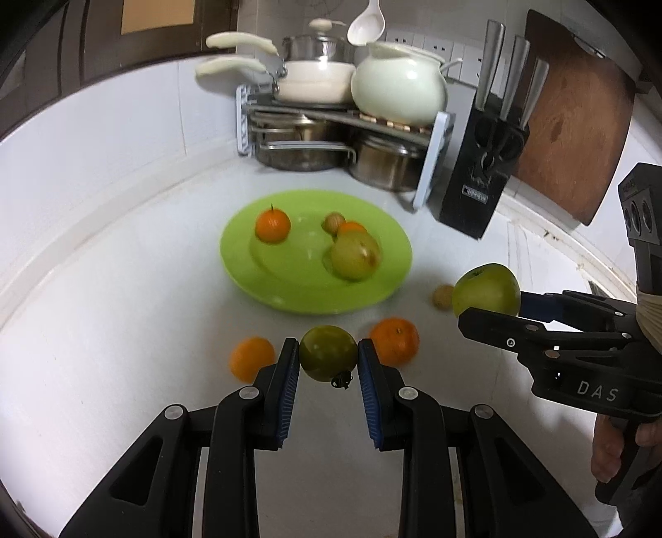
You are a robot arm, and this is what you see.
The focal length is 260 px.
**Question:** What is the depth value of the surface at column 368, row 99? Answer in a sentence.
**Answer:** From the viewpoint of this photo, the surface at column 368, row 99 is 299 millimeters away.

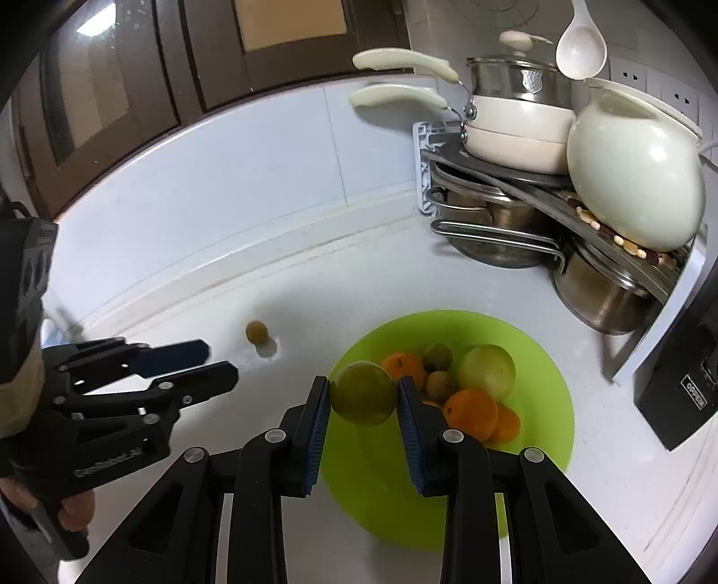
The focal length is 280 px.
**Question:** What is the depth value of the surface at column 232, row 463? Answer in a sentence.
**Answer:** From the viewpoint of this photo, the surface at column 232, row 463 is 68 millimeters away.

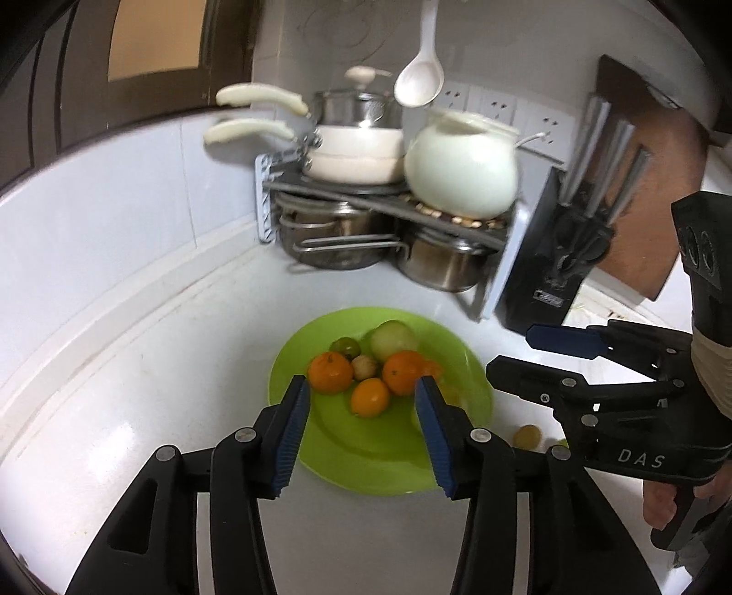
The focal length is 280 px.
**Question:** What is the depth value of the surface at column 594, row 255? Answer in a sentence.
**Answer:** From the viewpoint of this photo, the surface at column 594, row 255 is 243 millimeters away.

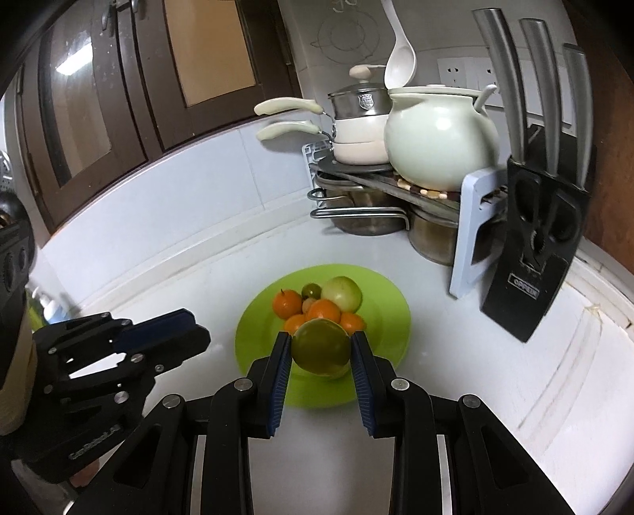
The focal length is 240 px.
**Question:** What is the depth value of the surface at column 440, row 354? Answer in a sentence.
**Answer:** From the viewpoint of this photo, the surface at column 440, row 354 is 240 millimeters away.

